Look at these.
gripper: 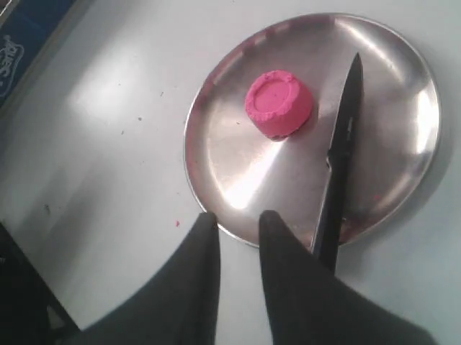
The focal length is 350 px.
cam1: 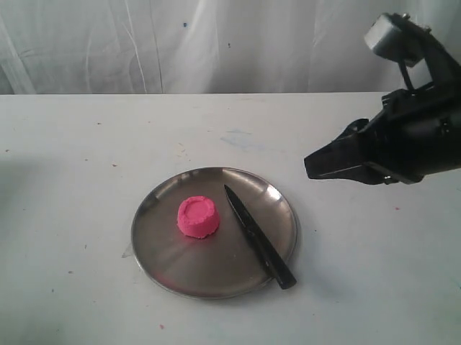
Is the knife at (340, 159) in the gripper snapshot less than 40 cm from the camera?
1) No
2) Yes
2) Yes

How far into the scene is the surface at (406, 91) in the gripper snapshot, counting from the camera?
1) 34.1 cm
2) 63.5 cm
1) 34.1 cm

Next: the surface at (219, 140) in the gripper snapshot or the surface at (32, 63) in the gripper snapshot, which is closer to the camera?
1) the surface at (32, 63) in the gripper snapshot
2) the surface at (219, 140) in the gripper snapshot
2) the surface at (219, 140) in the gripper snapshot

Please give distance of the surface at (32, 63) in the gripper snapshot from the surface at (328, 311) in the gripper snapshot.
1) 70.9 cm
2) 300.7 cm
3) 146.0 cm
1) 70.9 cm

